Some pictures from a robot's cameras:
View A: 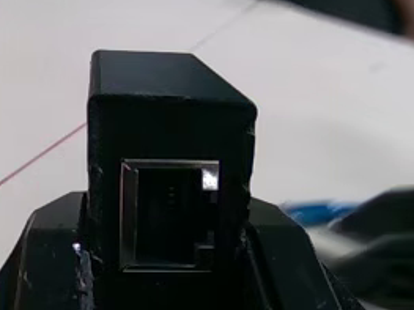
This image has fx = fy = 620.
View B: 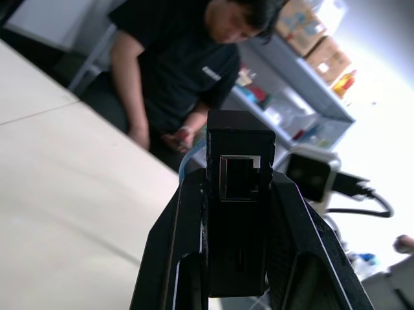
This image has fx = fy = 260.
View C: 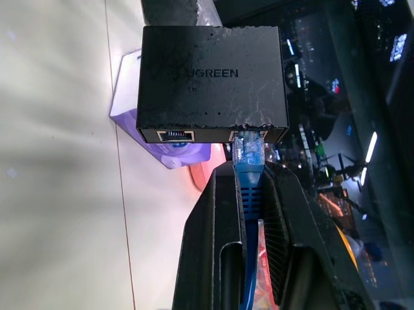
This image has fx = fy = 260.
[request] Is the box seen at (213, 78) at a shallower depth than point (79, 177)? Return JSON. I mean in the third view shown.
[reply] {"answer": true}
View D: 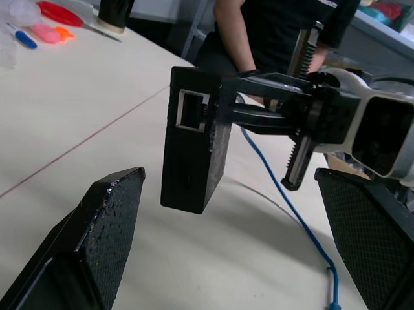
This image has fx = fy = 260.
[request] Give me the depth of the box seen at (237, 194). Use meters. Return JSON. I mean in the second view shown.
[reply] {"answer_m": 0.081}
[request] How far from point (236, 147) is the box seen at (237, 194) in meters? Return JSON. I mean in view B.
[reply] {"answer_m": 0.015}
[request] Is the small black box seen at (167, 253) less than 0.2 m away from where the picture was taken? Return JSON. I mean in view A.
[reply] {"answer": true}
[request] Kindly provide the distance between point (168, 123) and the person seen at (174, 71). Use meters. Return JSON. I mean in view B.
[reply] {"answer_m": 0.213}
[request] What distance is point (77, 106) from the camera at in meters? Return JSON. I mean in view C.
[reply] {"answer_m": 0.234}
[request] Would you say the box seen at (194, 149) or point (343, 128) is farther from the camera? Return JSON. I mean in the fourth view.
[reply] {"answer": "point (343, 128)"}
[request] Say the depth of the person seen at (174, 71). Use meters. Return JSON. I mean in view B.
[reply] {"answer_m": 0.958}
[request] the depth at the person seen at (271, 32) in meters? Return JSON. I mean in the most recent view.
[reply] {"answer_m": 0.890}
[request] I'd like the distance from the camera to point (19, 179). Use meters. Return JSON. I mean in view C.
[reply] {"answer_m": 0.162}
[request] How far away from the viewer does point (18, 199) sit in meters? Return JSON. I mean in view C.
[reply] {"answer_m": 0.158}
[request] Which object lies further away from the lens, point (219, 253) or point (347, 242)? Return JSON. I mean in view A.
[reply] {"answer": "point (347, 242)"}
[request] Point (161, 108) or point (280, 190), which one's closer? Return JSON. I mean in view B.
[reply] {"answer": "point (280, 190)"}
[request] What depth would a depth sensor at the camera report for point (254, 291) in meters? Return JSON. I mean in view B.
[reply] {"answer_m": 0.089}
